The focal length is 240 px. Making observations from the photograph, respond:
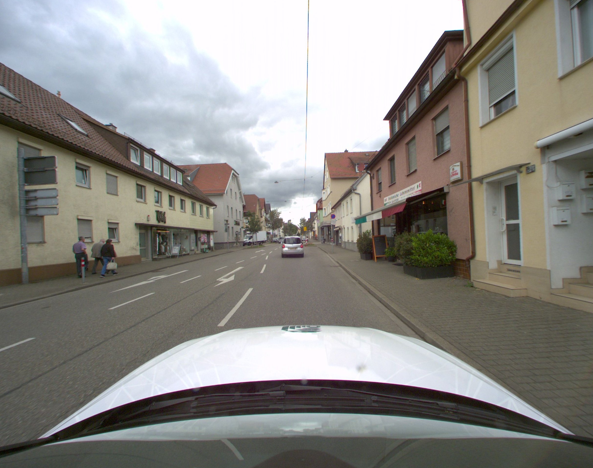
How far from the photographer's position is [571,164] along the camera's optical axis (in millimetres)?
4376

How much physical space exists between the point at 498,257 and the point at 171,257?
2085 centimetres

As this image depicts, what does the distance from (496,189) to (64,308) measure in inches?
433

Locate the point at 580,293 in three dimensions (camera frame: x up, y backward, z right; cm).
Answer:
(-102, -408, 492)

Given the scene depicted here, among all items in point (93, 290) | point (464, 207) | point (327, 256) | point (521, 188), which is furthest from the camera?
point (327, 256)

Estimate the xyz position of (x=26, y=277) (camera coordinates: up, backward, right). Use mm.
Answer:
(-1596, -8850, -10024)

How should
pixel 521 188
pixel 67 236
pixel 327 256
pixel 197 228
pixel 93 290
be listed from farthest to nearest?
pixel 197 228 > pixel 327 256 > pixel 67 236 > pixel 93 290 > pixel 521 188

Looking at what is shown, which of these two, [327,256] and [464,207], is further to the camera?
[327,256]

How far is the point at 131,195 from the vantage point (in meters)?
15.3

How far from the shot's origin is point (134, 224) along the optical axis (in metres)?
15.5

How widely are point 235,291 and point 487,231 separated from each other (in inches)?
262

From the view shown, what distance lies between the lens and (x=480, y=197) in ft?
19.6

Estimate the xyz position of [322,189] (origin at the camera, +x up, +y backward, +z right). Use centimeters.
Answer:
(810, -4383, 488)

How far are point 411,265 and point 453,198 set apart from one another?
238cm

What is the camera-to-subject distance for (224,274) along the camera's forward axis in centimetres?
982

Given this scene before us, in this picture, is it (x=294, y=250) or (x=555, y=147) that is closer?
(x=555, y=147)

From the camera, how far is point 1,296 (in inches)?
281

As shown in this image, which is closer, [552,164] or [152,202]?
[552,164]

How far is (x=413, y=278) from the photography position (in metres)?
7.39

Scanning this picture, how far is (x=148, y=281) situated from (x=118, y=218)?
283 inches

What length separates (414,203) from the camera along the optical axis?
381 inches

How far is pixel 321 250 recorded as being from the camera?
2543 centimetres

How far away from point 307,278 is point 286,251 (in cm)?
828
